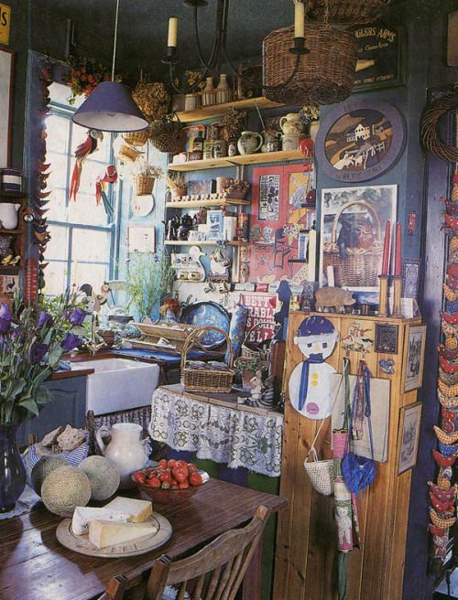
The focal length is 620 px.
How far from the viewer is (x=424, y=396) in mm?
2973

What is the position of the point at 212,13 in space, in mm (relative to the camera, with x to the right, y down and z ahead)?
(-131, -2352, 5062)

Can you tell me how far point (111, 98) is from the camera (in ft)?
9.54

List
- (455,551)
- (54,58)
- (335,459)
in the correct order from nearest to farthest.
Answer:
(335,459) < (455,551) < (54,58)

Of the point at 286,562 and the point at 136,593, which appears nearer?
the point at 136,593

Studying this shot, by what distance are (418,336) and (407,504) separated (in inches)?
31.2

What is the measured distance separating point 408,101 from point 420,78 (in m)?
0.14

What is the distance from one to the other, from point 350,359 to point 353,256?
1.67ft

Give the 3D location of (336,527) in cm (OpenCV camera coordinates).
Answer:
(49, 104, 283)

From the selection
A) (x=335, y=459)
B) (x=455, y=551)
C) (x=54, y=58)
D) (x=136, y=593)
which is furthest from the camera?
(x=54, y=58)

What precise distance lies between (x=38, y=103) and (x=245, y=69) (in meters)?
1.82

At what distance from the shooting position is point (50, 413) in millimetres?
4141

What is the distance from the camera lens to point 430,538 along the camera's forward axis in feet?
9.93

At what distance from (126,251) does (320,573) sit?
4341 mm

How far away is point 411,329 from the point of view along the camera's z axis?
2.75 m

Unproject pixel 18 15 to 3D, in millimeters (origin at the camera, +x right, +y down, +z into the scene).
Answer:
(-1687, -2290, 4961)

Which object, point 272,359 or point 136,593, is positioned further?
point 272,359

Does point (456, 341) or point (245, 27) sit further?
point (245, 27)

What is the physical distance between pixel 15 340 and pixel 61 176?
459 centimetres

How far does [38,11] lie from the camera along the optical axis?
5113 mm

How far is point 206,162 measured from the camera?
5797 mm

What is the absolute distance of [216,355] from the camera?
529cm

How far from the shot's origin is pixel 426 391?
9.75ft
